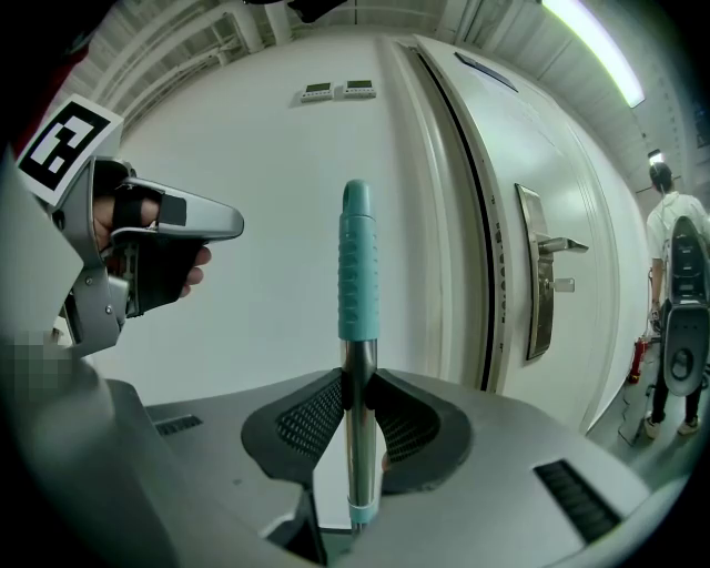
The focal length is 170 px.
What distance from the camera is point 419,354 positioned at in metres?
0.282

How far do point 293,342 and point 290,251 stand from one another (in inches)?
6.39

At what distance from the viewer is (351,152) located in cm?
29.5

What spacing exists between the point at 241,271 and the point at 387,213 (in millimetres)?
297

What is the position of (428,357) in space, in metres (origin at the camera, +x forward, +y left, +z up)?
(0.279, -0.127, -0.137)

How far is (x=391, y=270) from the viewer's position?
0.289m

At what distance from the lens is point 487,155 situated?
0.755 feet

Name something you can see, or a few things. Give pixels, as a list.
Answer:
- shiny metal shaft (358, 444)

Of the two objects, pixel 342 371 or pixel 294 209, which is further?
pixel 294 209

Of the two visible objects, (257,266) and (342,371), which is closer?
(342,371)

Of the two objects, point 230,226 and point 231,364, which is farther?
point 231,364

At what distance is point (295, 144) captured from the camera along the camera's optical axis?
29.4cm

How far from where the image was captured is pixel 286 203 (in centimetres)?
28.8

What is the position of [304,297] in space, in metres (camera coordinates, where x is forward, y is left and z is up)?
(0.281, 0.095, -0.026)

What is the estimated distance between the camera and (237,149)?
0.292 meters

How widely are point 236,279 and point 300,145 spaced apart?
31.1 cm

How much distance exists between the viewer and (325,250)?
0.940 feet

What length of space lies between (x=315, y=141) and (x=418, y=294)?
386 millimetres
